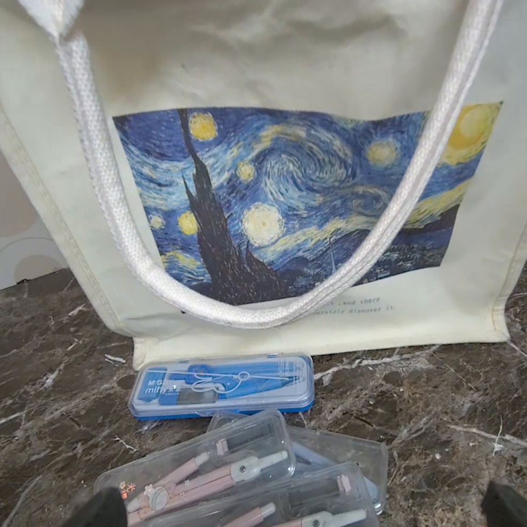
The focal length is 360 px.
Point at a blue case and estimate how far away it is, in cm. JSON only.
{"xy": [224, 387], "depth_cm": 30.8}
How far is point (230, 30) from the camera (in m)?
0.170
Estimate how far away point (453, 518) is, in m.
0.238
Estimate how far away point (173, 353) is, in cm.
33.9
